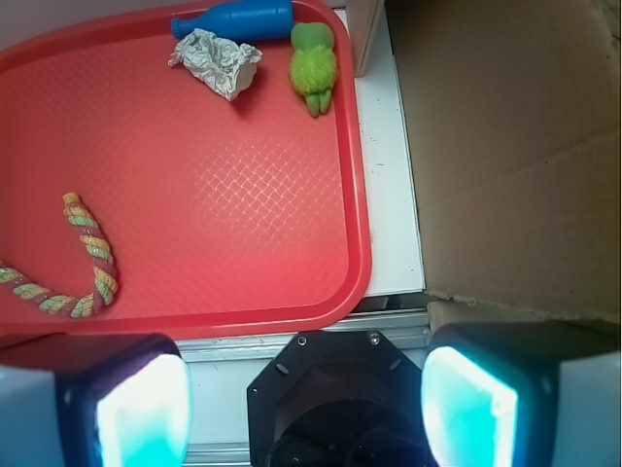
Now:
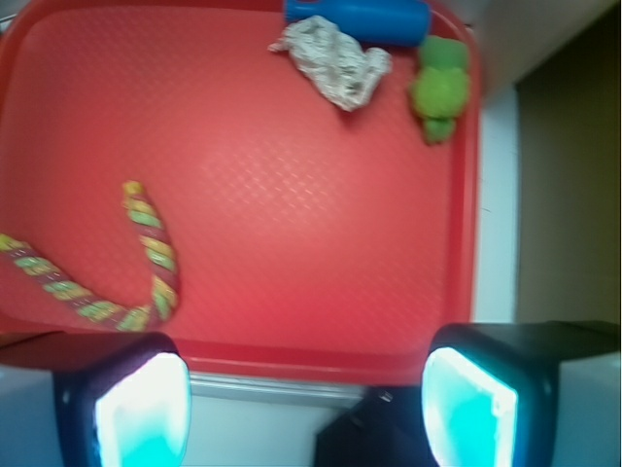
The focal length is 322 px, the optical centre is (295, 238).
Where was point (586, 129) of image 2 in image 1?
[433, 69]
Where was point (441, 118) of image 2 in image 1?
[317, 91]
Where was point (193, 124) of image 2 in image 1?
[115, 137]
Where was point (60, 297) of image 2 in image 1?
[25, 297]
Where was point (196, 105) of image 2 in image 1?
[116, 122]
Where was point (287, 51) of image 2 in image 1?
[181, 63]
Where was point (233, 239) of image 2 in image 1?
[158, 227]
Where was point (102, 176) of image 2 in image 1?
[49, 194]
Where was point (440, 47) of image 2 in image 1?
[303, 31]
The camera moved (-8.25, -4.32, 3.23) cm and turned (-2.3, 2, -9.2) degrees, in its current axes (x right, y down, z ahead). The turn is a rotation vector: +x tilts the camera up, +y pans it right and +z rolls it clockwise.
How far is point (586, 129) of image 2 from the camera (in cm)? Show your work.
In image 1: (433, 69)
Lens distortion: too large to triangulate
Depth ~ 19.5 cm
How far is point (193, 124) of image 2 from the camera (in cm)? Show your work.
In image 1: (115, 137)
Lens distortion: too large to triangulate
Depth ~ 25.6 cm
